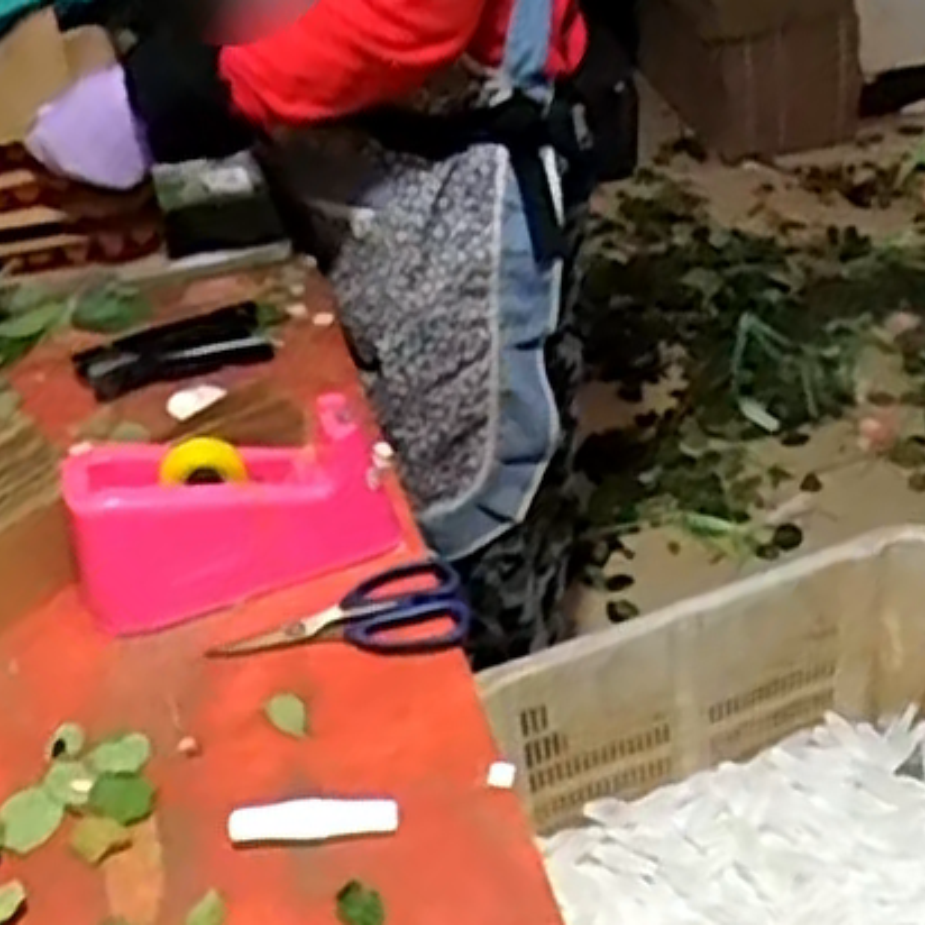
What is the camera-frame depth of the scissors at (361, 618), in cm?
94.1
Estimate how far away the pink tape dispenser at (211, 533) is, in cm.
94.5
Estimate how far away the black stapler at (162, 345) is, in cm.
117.9
